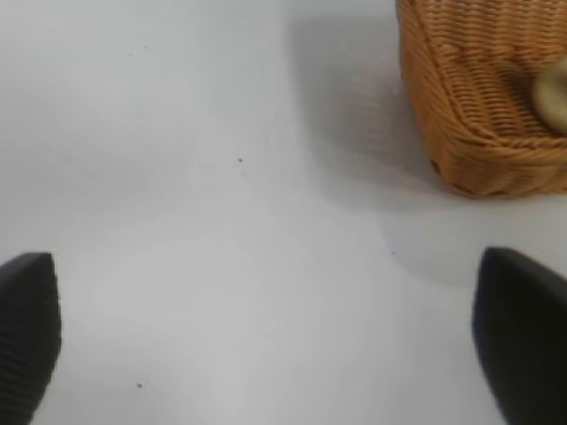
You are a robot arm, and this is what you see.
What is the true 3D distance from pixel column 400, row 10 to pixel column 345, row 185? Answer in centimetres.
13.0 centimetres

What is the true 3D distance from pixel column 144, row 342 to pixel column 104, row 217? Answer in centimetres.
9.0 centimetres

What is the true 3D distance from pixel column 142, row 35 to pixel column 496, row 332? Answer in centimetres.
45.4 centimetres

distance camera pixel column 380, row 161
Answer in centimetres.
45.6 centimetres

